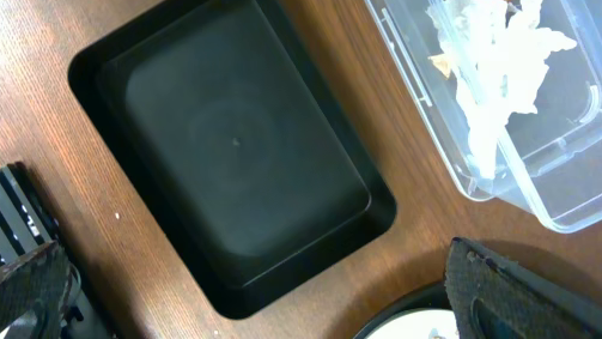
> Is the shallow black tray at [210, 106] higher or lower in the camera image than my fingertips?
higher
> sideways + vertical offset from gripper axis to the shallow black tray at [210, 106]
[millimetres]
left: 48, then down: 73
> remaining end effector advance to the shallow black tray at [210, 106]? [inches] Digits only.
10.4
